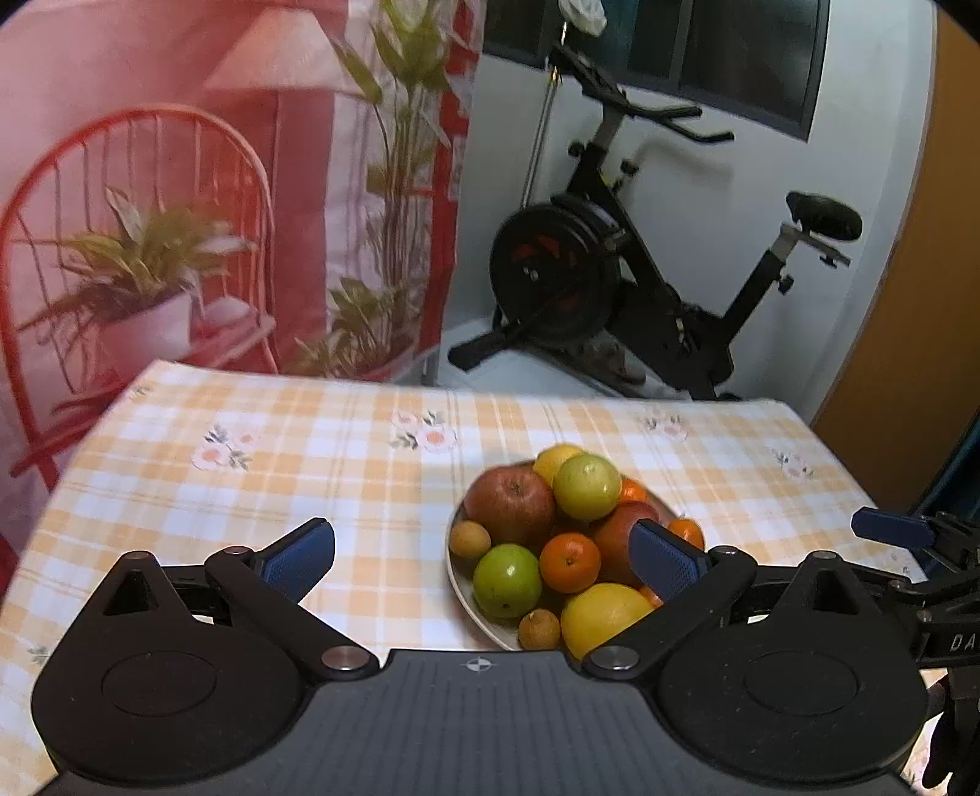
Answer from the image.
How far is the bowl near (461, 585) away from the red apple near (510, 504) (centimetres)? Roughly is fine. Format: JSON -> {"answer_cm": 6}
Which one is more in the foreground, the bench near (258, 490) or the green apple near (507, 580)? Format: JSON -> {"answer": "green apple"}
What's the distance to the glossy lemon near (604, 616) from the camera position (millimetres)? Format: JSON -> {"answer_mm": 241}
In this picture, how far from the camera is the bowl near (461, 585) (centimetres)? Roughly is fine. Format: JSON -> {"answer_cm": 29}
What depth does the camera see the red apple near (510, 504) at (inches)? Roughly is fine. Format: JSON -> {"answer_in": 12}
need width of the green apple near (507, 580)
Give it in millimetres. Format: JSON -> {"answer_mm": 42}
